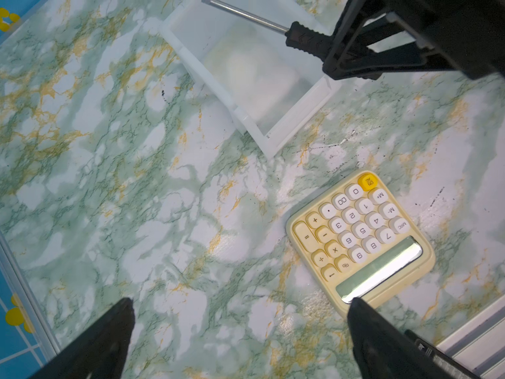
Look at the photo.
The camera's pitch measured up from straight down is 4 deg.
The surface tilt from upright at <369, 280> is 90 deg.
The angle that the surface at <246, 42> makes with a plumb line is 90 deg.
